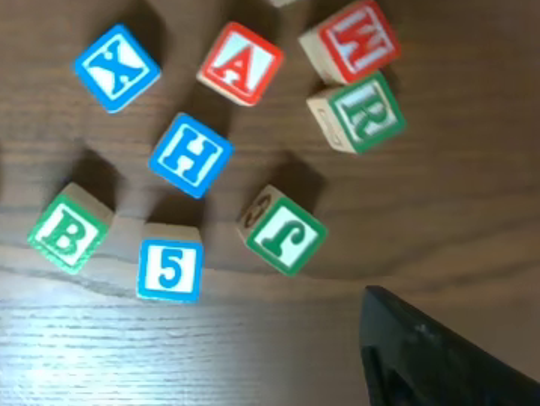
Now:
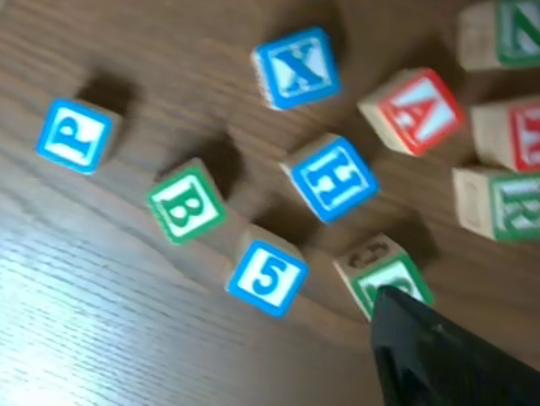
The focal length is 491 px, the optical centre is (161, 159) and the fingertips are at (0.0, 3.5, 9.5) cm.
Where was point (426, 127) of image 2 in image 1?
[251, 76]
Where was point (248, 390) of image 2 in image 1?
[214, 376]
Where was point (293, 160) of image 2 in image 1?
[153, 151]
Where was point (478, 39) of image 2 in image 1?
out of view
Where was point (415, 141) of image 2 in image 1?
[247, 92]
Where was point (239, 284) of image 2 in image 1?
[146, 286]
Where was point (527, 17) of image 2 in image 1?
out of view
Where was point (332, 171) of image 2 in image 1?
[186, 149]
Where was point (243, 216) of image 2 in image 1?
[138, 219]
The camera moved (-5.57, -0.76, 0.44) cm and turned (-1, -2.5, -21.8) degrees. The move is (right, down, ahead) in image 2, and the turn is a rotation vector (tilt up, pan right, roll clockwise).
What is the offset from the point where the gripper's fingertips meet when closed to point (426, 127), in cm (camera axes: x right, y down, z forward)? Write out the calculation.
Same point in image 1: (251, 76)
Lens distortion: small
With the camera's turn undone = (251, 76) rotated by (1, 2.5, 21.8) degrees = (300, 110)
Shift in x = 300 − 426 = -126 px
Pixels from centre = 300 − 161 = 139 px
Depth = (focal length × move right − pixels from centre × move ahead) ÷ shift = (491 × (-5.57) − 139 × 0.44) ÷ (-126) = (-2734.87 − 61.16) ÷ (-126) = -2796.03 ÷ (-126) = 22.2 cm
Right of the camera = (x − centre x) × depth ÷ focal length = (426 − 161) × 22.2 ÷ 491 = 12.0 cm
Down from the camera = (y − centre y) × depth ÷ focal length = (127 − 159) × 22.2 ÷ 491 = -1.4 cm
Offset = (right, down, depth) − fingertips = (12.0, -1.4, 22.2) − (0.0, 3.5, 9.5) = (12.0, -4.9, 12.7) cm
Between the fingers? no
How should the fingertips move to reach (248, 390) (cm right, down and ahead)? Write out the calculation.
Same point in image 1: (214, 376)
Lens distortion: small
With the camera's turn undone = (214, 376) rotated by (1, 2.5, 21.8) degrees = (152, 375)
Shift in x = 152 − 248 = -96 px
Pixels from centre = 152 − 161 = -9 px
Depth = (focal length × move right − pixels from centre × move ahead) ÷ shift = (491 × (-5.57) − (-9) × 0.44) ÷ (-96) = (-2734.87 − (-3.96)) ÷ (-96) = -2730.91 ÷ (-96) = 28.4 cm
Right of the camera = (x − centre x) × depth ÷ focal length = (248 − 161) × 28.4 ÷ 491 = 5.0 cm
Down from the camera = (y − centre y) × depth ÷ focal length = (390 − 159) × 28.4 ÷ 491 = 13.4 cm
Offset = (right, down, depth) − fingertips = (5.0, 13.4, 28.4) − (0.0, 3.5, 9.5) = (5.0, 9.9, 18.9) cm
Between the fingers? no
